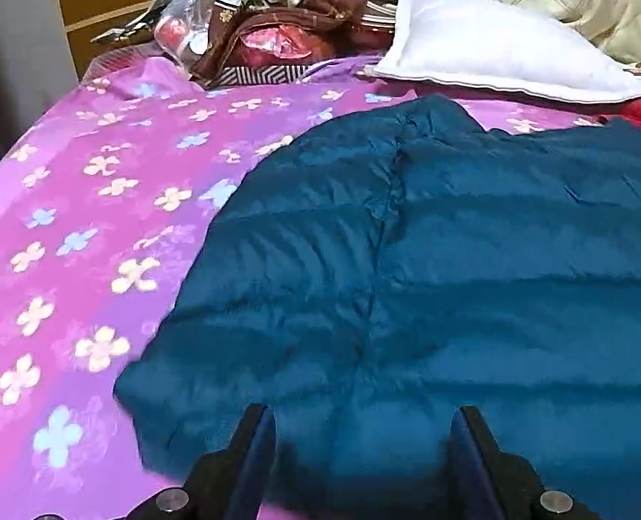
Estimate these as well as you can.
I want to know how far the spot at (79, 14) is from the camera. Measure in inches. 40.4
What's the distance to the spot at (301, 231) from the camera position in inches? 8.1
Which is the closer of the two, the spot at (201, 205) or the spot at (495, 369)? spot at (495, 369)
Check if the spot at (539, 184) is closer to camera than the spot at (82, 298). Yes
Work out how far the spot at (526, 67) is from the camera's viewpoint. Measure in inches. 20.9
